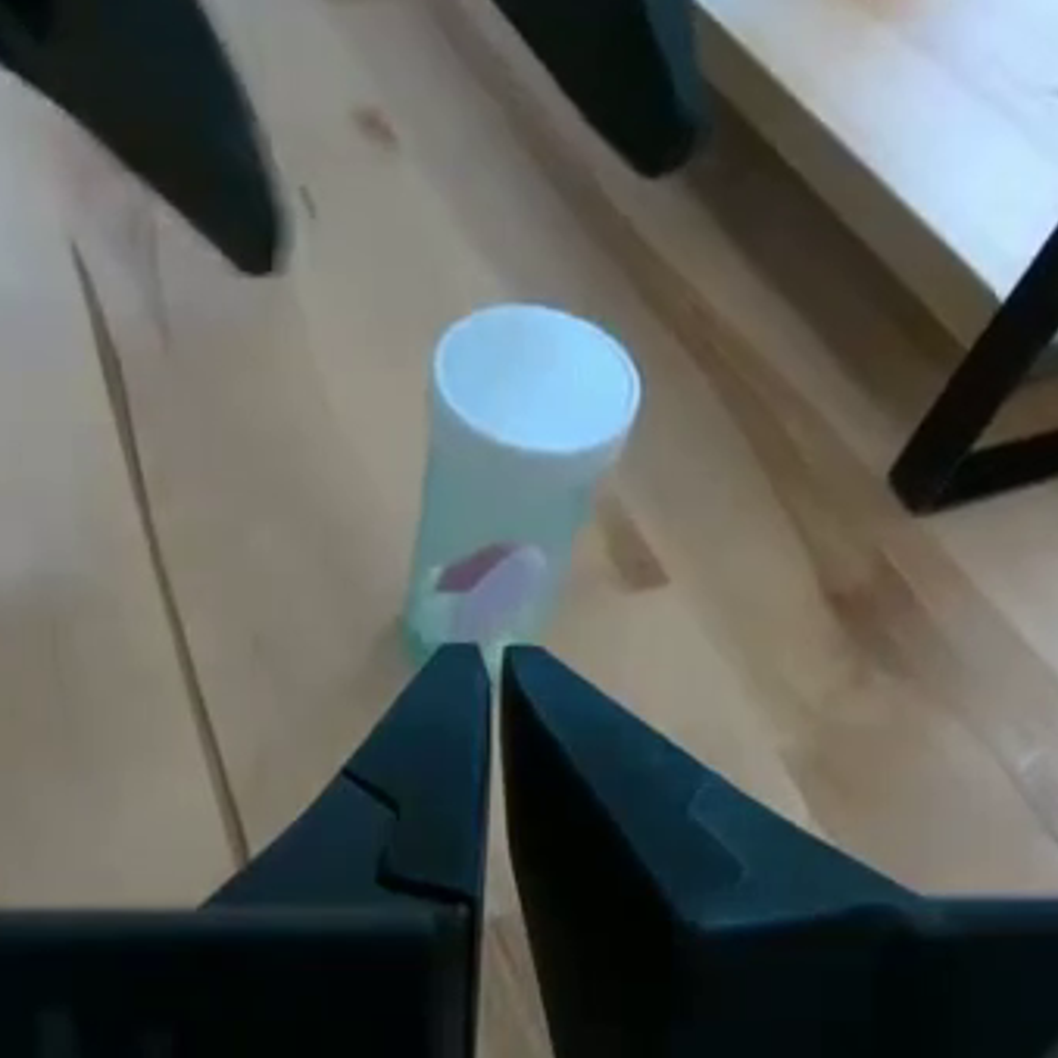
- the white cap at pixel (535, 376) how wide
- 0.025 metres
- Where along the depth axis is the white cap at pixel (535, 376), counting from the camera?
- 0.126 metres
